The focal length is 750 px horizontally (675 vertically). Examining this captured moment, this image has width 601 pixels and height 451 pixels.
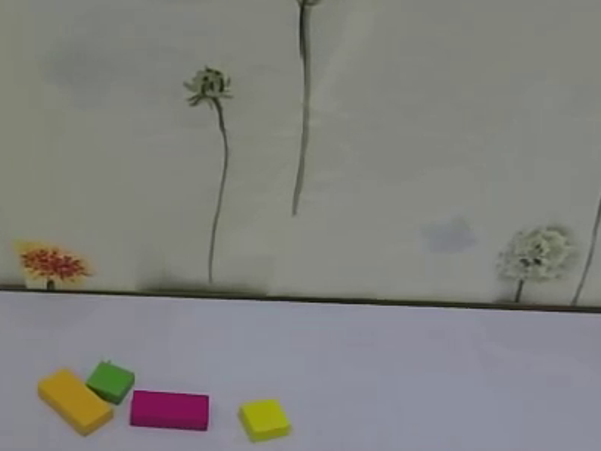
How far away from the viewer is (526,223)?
0.69m

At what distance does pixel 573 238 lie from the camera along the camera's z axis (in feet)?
2.33

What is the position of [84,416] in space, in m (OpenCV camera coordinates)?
(-0.161, 0.160, 0.537)

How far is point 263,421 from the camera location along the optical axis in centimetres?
56.7

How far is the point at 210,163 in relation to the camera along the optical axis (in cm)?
59.3

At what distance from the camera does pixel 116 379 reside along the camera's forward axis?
0.56 meters

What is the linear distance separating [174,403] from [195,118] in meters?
0.24

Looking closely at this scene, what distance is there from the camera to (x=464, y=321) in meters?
0.75

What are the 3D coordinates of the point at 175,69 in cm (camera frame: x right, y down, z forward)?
(-8.8, -12.0, 53.4)

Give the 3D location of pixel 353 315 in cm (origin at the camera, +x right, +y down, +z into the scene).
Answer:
(4.9, 9.4, 72.5)

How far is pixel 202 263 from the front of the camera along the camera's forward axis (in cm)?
67.0

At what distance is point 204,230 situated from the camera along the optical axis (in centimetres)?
64.3

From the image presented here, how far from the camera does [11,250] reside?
615 millimetres
